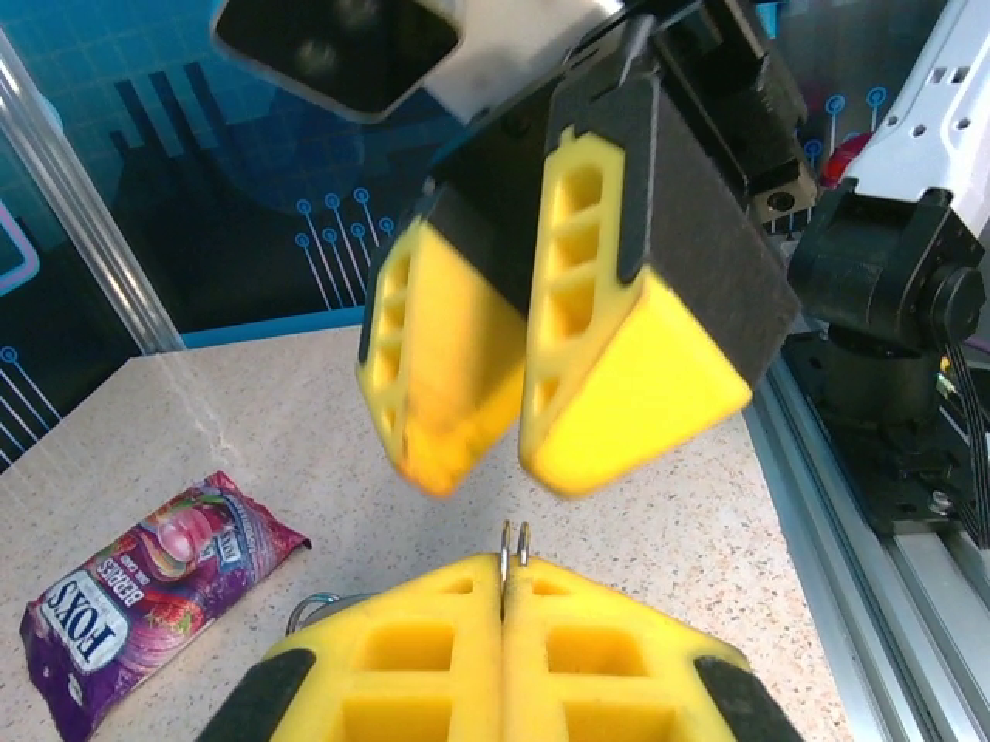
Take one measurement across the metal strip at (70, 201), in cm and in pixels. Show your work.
Real size: about 5.3 cm
Opposite edges: (54, 211), (95, 187)
Size in pixels = sqrt((95 - 54)^2 + (211 - 187)^2) = 48 px
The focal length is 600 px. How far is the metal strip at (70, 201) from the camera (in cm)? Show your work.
Distance from the camera = focal length * real size / size in pixels = 600 * 5.3 / 48 = 66.2 cm
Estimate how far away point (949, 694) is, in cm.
25.8
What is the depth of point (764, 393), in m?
0.449
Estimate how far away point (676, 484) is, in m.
0.391
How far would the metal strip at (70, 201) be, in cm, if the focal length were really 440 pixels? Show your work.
Distance from the camera = focal length * real size / size in pixels = 440 * 5.3 / 48 = 48.6 cm
